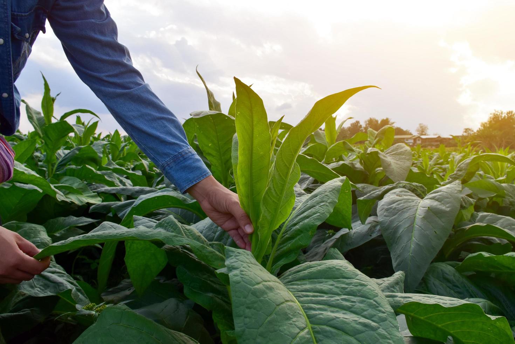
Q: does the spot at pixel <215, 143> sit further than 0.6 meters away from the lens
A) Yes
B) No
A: A
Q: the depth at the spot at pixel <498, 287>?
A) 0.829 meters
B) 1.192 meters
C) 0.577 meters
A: B
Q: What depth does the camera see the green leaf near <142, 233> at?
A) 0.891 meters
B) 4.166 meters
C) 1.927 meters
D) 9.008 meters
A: A
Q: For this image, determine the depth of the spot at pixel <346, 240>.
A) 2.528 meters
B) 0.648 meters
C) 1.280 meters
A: C
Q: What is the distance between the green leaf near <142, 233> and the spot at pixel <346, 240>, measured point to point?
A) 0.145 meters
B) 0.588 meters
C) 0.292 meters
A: B
